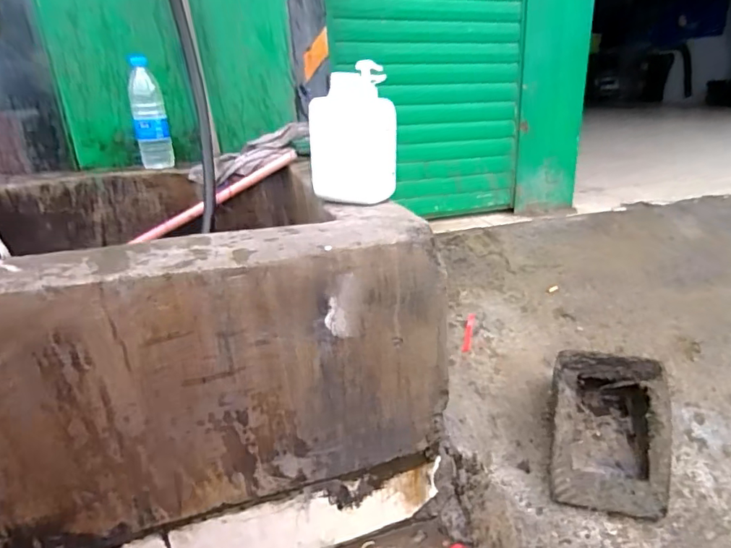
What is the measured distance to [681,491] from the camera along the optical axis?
740mm

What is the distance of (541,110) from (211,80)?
94.9 centimetres

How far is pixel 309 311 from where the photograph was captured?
2.055 feet

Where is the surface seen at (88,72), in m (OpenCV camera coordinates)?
(-0.586, -0.429, 1.107)

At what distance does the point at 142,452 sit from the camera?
63.5 cm

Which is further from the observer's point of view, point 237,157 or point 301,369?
point 237,157

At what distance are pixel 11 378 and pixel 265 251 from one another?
11.61 inches

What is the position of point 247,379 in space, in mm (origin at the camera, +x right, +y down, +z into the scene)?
(-146, 132, 636)

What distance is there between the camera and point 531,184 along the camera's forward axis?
156.1 centimetres

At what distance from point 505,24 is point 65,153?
1.27 metres

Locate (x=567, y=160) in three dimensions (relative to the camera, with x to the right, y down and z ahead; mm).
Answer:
(635, -357, 1504)

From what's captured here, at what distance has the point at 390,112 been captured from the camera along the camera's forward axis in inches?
31.06

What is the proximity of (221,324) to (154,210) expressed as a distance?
644mm

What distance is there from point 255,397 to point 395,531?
1.231 feet

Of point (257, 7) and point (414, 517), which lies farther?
point (257, 7)

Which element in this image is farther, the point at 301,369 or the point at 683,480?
the point at 683,480

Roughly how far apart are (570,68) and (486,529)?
1.34 m

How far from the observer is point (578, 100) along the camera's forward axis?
1.49 metres

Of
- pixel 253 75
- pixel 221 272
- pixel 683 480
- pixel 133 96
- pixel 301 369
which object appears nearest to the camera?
pixel 221 272

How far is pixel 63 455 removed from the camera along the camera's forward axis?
0.61 metres

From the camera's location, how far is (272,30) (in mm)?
1223

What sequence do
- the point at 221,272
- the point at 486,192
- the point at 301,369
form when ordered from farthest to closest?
the point at 486,192, the point at 301,369, the point at 221,272

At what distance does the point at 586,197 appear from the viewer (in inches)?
71.21
